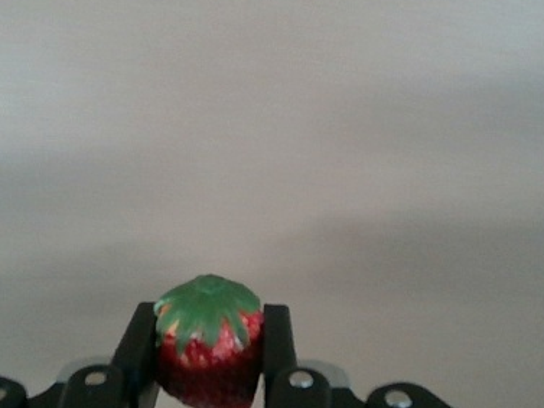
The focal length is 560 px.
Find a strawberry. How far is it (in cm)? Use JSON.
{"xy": [208, 319], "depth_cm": 13.7}
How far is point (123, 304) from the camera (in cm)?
26.4
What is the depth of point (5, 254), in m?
0.265
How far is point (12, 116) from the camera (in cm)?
25.9
